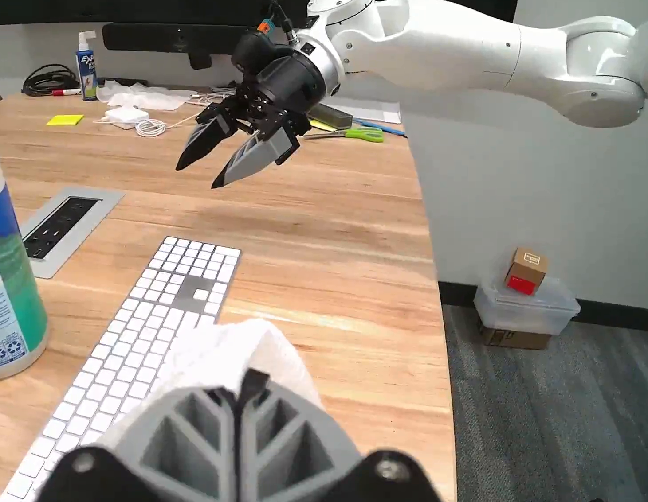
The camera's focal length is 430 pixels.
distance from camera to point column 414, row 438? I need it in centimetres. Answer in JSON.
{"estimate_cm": 39.9}

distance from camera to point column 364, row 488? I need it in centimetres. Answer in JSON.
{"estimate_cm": 7.2}

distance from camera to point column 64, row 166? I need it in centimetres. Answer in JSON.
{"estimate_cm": 76.2}

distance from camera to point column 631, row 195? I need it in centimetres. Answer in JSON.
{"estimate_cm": 149.2}

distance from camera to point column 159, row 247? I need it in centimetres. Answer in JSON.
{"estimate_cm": 58.4}

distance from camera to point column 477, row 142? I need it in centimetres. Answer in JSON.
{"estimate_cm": 141.2}

